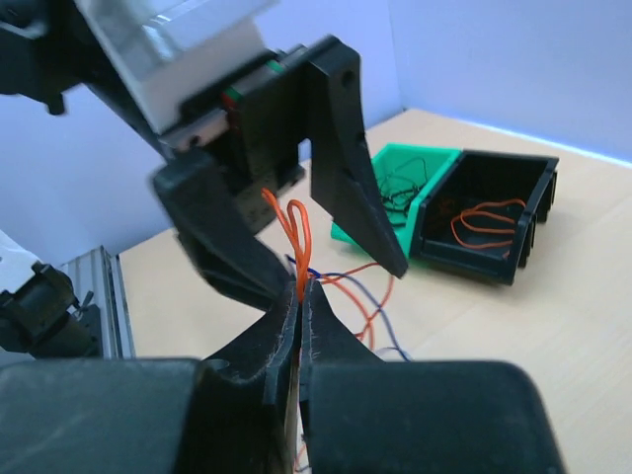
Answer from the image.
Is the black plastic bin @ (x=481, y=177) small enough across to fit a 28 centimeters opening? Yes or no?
Yes.
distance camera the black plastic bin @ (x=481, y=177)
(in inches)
21
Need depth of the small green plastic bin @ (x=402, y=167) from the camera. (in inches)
24
